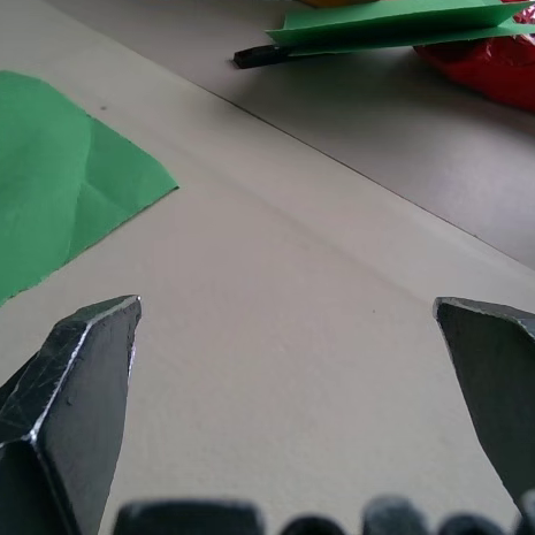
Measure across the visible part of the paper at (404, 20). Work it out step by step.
Real size ≈ 13.6 cm
Edge pixels: (268, 33), (524, 9)
Apparent size = √((524 - 268)² + (33 - 9)²) = 257 px
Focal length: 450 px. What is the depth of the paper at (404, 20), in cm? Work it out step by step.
Distance from the camera = focal length × real size / apparent size = 450 × 13.6 / 257 = 23.8 cm
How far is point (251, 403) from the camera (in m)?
0.168
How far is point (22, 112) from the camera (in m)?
0.252
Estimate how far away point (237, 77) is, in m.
0.308
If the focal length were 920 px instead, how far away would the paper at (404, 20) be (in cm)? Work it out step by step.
Distance from the camera = focal length × real size / apparent size = 920 × 13.6 / 257 = 48.7 cm
